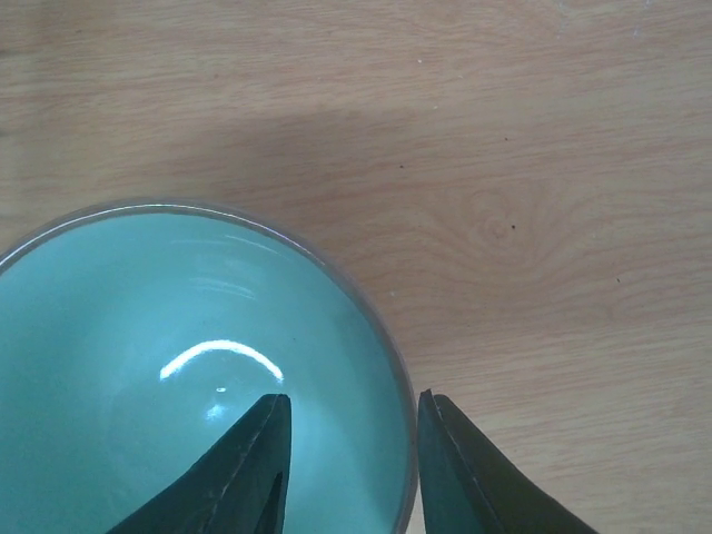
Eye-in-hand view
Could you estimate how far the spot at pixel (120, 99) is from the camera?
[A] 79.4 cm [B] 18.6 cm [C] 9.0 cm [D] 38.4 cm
[B]
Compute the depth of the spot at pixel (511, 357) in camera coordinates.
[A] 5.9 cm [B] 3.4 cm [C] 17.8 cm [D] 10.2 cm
[C]
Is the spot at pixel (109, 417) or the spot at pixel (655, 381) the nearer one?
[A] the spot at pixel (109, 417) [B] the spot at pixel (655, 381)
[A]
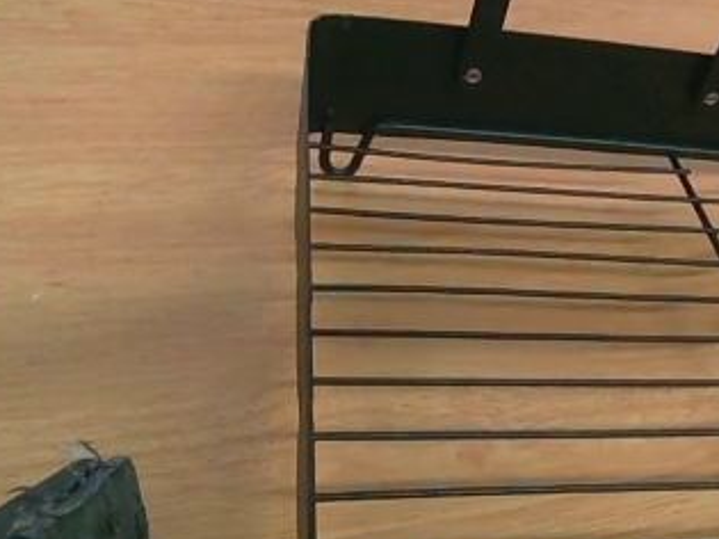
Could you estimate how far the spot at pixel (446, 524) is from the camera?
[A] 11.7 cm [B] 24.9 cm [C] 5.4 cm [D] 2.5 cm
[B]
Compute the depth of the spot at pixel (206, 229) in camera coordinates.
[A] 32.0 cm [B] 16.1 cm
[A]
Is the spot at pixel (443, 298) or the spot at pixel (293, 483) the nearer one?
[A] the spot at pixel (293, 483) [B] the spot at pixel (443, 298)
[A]
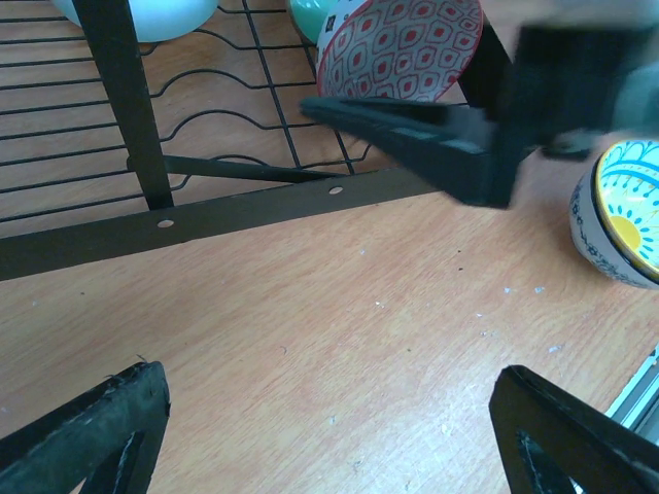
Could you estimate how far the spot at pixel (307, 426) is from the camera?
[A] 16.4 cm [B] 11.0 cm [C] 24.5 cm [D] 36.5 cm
[C]
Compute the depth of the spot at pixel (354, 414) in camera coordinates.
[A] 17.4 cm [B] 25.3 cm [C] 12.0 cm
[B]
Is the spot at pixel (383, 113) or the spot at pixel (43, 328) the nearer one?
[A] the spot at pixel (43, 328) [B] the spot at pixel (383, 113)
[B]
